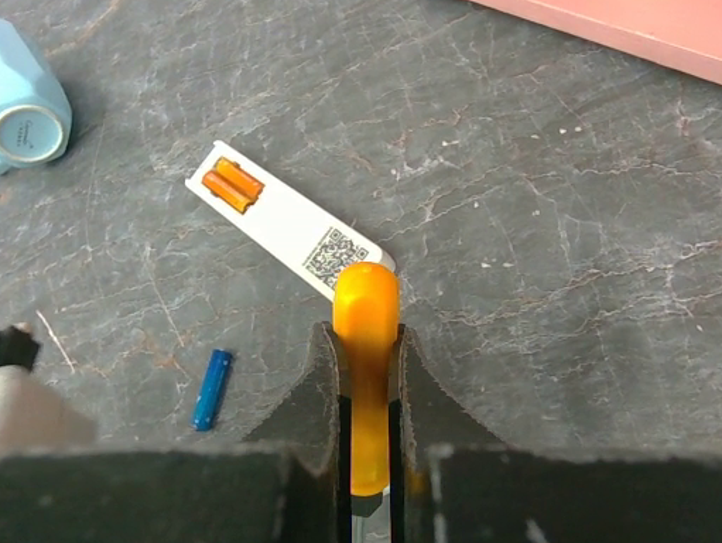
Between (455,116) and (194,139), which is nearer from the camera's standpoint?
(455,116)

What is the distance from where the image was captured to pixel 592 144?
0.847 ft

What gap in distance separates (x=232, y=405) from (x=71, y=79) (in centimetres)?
35.3

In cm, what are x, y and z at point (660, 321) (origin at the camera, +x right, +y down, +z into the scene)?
(12.2, 2.0, 22.0)

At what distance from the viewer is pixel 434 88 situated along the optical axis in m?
0.311

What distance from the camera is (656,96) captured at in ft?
0.829

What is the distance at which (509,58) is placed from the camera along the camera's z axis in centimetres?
29.6

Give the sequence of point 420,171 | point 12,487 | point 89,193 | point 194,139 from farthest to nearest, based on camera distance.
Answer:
1. point 89,193
2. point 194,139
3. point 420,171
4. point 12,487

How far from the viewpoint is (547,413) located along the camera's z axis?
0.744 ft

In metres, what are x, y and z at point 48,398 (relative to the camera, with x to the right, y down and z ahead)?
(-0.064, 0.026, 0.115)

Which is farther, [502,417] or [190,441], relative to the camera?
[190,441]

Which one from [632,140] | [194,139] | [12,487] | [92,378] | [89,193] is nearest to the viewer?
[12,487]

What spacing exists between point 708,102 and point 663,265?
0.080m

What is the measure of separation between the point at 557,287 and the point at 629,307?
0.031 meters

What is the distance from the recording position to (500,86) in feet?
0.958

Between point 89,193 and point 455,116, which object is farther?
point 89,193

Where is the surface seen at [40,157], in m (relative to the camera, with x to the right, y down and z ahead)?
(-0.245, -0.087, 0.427)

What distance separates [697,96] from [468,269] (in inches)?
5.11

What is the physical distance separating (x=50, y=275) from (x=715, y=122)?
1.381 feet

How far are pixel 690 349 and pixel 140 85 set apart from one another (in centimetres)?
41.5

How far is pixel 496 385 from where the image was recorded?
0.240 m

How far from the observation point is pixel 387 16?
13.62 inches

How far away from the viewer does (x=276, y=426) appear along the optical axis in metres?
0.088
